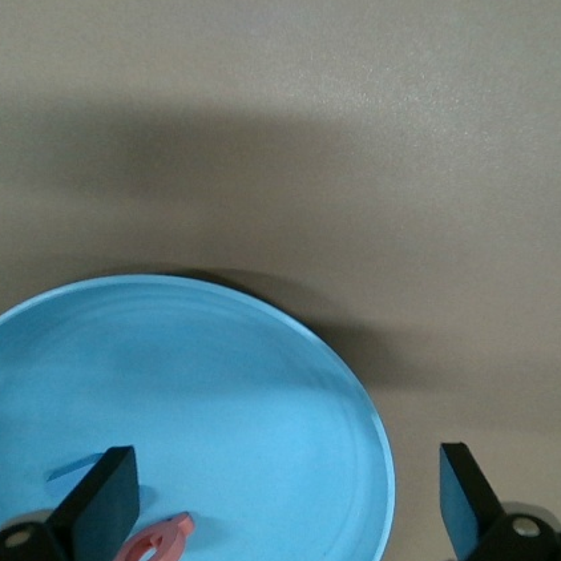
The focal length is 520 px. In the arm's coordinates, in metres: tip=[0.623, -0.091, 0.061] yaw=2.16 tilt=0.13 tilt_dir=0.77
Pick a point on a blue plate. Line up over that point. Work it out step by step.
Blue plate: pixel (257, 434)
Where the gripper would land: (293, 372)
Offset right in the image ≈ -0.016 m
Offset up in the image ≈ -0.031 m
Image right, in the arm's axes = (cos(yaw), sin(yaw)) = (cos(2.16), sin(2.16)) = (-0.556, 0.831)
Image up, in the arm's axes = (-sin(yaw), cos(yaw)) = (-0.831, -0.556)
Move = offset right × image right + offset up × image up = -0.016 × (-0.556, 0.831) + (-0.031) × (-0.831, -0.556) = (0.035, 0.004) m
Target = tip + move = (0.623, -0.091) + (0.035, 0.004) = (0.658, -0.087) m
Length of the move = √(0.035² + 0.004²) = 0.035 m
Lined up already (within 0.02 m)? 0.035 ≥ 0.02, so no
